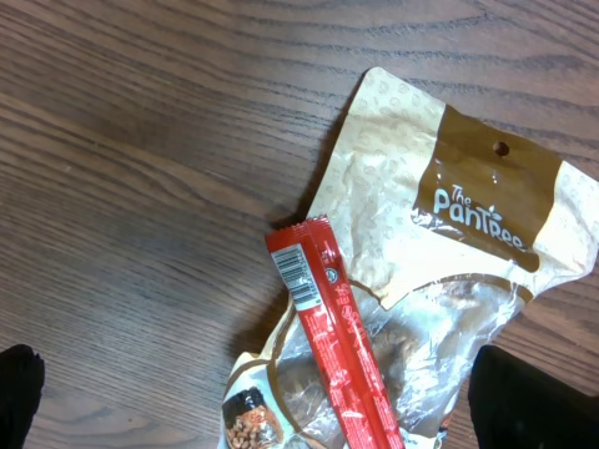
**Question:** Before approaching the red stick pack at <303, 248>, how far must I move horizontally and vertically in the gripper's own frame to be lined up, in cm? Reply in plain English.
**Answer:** The in-plane displacement from the gripper axis to the red stick pack at <303, 248> amounts to 2.8 centimetres to the right and 2.7 centimetres down.

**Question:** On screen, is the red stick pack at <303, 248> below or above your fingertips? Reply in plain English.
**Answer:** The red stick pack at <303, 248> appears above the fingertips in the frame.

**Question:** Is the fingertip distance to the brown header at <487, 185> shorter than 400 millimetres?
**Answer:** yes

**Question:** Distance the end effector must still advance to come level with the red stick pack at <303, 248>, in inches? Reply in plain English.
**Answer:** In the gripper's forward direction, the gap from the tips to the red stick pack at <303, 248> measures 4.2 inches.

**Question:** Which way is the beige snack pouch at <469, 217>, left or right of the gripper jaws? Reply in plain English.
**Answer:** Relative to my fingers, the beige snack pouch at <469, 217> is on my right.

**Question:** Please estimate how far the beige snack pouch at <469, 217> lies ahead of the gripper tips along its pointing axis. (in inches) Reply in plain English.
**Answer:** To be level with the beige snack pouch at <469, 217>, the gripper must still advance 4.1 inches.

